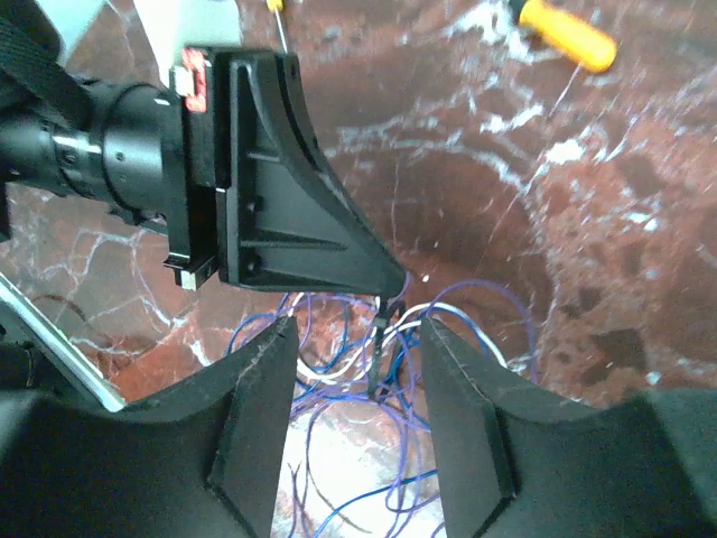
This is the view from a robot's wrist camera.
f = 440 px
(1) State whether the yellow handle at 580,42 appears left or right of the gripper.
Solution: right
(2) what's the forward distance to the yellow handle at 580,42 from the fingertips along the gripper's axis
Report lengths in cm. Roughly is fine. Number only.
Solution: 22
